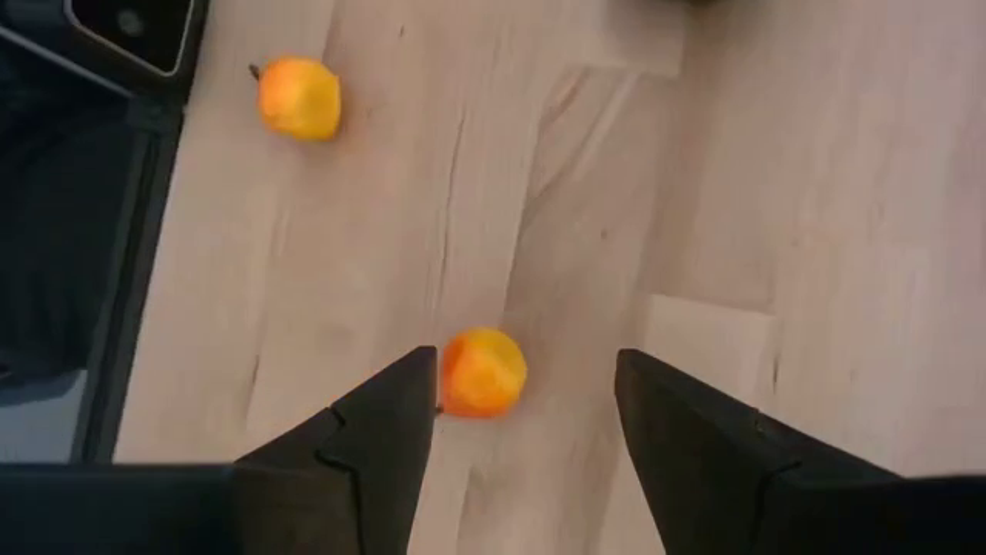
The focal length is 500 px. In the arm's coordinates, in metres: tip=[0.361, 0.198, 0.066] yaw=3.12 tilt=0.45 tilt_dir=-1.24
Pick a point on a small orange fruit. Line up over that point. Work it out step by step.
Small orange fruit: pixel (481, 372)
Going straight down, the gripper lands at: (551, 344)
Error right in the picture ≈ -0.021 m
Error up in the picture ≈ -0.007 m
Picture right, in the arm's axes = (cos(yaw), sin(yaw)) = (cos(3.12), sin(3.12)) = (-1.000, 0.022)
Picture up, in the arm's axes = (-sin(yaw), cos(yaw)) = (-0.022, -1.000)
Move = error right * picture right + error up * picture up = -0.021 * (-1.000, 0.022) + (-0.007) * (-0.022, -1.000) = (0.021, 0.007) m
Goal = tip + move = (0.361, 0.198) + (0.021, 0.007) = (0.382, 0.205) m
Length of the move = sqrt(0.021^2 + 0.007^2) = 0.022 m
Lined up to begin with (within 0.02 m)? 0.022 >= 0.02, so no
